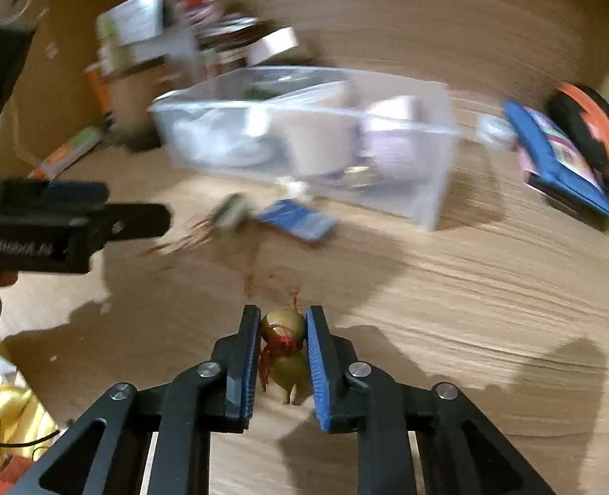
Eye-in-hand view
What's the extra depth of the point at (269, 282) beyond the point at (163, 347) in m? Tell me briefly.
That's about 0.033 m.
Which of these two is further from the camera: the point at (46, 244), the point at (414, 142)? Tell me briefly.
The point at (414, 142) is further.
Is the point at (390, 14) located more distant from the camera compared to the point at (136, 318)?
Yes.
For this image, determine the depth of the point at (178, 330). (Unit: m) Tell me briefly.
Roughly 0.140 m.
